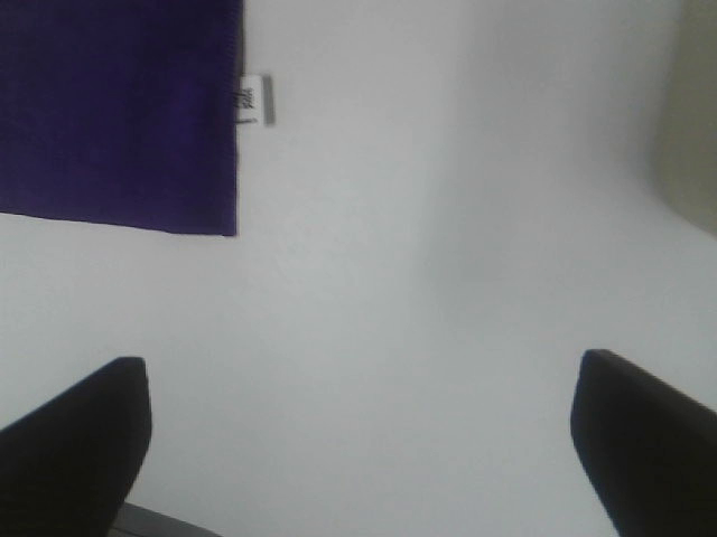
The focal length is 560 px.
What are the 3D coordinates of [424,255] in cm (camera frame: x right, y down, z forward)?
(3.2, 0.3, 27.2)

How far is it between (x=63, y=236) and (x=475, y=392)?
23.7 cm

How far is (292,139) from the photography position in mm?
276

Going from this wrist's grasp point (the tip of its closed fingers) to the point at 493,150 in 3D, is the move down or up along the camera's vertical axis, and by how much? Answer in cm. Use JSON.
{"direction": "up", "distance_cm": 7.7}

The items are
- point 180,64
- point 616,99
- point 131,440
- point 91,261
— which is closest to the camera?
point 131,440

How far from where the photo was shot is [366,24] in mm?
260

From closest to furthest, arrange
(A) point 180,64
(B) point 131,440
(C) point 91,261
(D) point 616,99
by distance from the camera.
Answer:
(B) point 131,440
(D) point 616,99
(A) point 180,64
(C) point 91,261

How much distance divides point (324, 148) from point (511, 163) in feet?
0.29

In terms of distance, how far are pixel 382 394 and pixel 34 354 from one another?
206mm

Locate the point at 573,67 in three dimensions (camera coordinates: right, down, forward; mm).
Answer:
(93, -79, 246)

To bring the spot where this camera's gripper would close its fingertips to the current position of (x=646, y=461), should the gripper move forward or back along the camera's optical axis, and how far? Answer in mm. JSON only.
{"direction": "back", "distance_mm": 26}

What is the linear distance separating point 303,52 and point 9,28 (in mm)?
154

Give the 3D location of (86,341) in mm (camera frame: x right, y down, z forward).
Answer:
(-154, 53, 320)

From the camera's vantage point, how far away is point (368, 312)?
28.3 cm

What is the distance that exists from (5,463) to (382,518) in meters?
0.26

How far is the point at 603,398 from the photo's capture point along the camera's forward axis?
0.354ft

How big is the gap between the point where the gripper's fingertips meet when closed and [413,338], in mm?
163

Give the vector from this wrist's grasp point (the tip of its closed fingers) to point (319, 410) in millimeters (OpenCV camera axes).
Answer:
(-21, 54, 177)

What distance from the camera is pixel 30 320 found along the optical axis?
32.6cm

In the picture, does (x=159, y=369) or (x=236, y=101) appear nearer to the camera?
(x=236, y=101)

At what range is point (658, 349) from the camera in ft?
0.84

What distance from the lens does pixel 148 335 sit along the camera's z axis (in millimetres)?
311

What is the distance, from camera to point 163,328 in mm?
309

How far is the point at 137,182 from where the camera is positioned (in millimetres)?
293

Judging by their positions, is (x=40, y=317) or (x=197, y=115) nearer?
(x=197, y=115)

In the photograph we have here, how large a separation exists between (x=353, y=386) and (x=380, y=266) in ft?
0.21

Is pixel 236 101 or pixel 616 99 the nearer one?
pixel 616 99
